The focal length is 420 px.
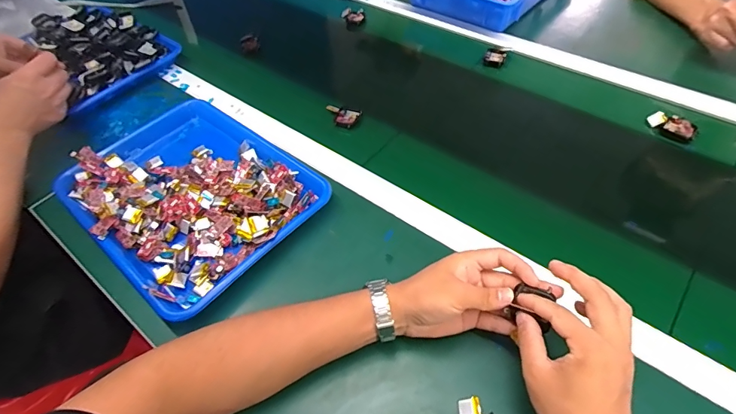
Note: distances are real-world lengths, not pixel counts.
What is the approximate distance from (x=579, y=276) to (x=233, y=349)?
1.005ft

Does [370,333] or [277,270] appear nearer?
[370,333]

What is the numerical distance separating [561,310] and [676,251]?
920 millimetres

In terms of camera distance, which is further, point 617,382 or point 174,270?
point 174,270

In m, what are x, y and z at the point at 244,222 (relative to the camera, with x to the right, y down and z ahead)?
(-0.153, 0.019, 0.517)

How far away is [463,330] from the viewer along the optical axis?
419 mm

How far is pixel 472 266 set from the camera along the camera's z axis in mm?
403

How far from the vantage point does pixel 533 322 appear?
367mm

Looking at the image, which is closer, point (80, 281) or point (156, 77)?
point (80, 281)

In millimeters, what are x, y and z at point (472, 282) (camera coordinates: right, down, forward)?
(102, 73, 408)

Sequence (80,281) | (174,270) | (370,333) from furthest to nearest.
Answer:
(80,281), (174,270), (370,333)

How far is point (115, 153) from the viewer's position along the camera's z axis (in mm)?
618

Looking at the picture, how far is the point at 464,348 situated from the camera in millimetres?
424

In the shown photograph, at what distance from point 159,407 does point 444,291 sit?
0.843ft

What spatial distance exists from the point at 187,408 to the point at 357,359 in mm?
158

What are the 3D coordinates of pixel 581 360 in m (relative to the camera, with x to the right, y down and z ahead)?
(0.159, 0.114, 0.314)

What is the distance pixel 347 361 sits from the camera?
1.384ft

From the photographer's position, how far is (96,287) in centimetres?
67.5

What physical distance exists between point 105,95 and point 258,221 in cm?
42.0

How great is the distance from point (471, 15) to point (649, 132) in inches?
15.12

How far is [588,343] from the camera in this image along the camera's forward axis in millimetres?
316

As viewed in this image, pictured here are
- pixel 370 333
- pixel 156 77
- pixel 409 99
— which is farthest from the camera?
pixel 409 99

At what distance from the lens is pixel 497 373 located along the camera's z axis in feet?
1.33
